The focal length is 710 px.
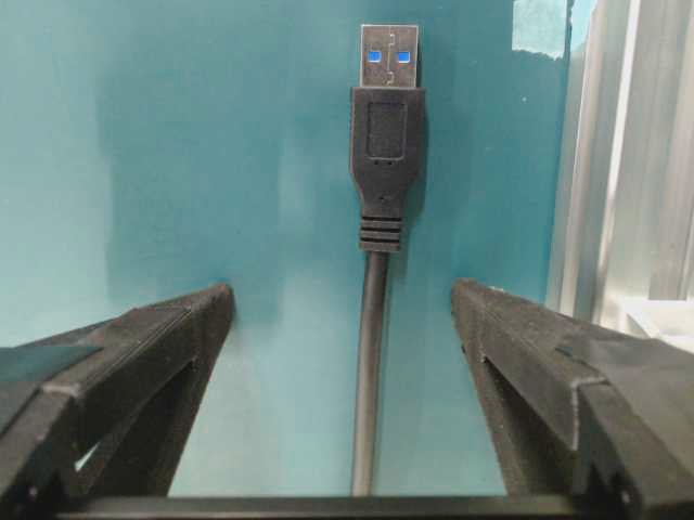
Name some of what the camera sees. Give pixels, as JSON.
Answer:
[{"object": "USB cable", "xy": [378, 184]}]

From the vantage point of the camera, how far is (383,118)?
0.15 metres

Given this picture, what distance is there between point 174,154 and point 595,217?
9.0 centimetres

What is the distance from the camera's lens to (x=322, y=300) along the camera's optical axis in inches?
6.69

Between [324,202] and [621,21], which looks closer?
[621,21]

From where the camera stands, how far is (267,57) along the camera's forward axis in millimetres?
149

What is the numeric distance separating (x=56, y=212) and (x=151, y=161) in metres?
0.03

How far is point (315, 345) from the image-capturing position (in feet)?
0.57

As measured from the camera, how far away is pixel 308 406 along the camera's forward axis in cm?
18.0

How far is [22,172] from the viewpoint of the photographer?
0.15 metres

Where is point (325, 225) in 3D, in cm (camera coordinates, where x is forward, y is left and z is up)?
(16.3, 0.4, 1.0)

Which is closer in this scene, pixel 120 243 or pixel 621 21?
pixel 621 21

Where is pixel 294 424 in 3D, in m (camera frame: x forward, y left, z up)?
(0.182, 0.012, -0.040)

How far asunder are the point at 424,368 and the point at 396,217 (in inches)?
1.72

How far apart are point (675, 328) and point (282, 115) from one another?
0.09 metres

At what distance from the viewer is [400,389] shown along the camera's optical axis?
7.08 inches

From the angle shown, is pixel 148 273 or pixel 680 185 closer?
pixel 680 185

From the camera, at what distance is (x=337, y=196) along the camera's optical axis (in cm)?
16.1
